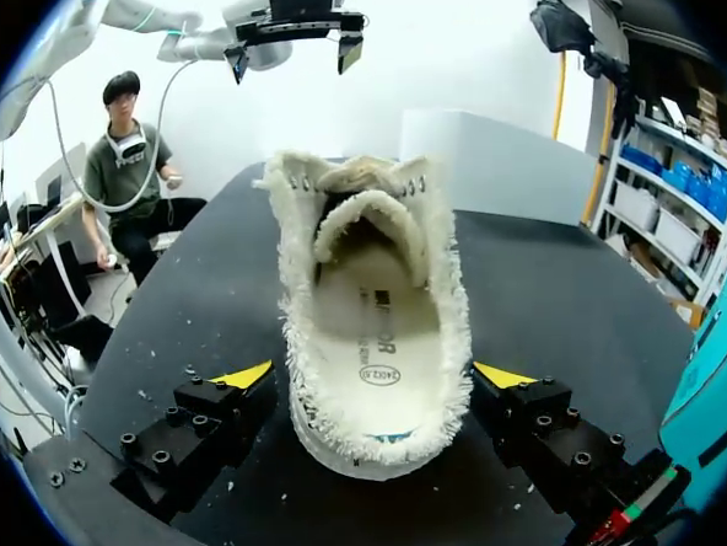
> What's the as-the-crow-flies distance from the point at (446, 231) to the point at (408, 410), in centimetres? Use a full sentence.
Taking depth into account, the point at (446, 231) and the point at (408, 410) are 7.3 centimetres apart.
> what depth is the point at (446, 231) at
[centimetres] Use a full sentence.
Along the camera's viewing axis, the point at (446, 231) is 10.5 centimetres out.
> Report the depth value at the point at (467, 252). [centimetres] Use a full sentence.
The depth of the point at (467, 252) is 24.9 centimetres.
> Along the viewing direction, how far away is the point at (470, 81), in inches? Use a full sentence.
In camera coordinates, the point at (470, 81) has a depth of 48.7 inches.
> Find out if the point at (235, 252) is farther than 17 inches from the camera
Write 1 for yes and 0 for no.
0
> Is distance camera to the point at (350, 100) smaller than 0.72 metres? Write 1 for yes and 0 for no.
0
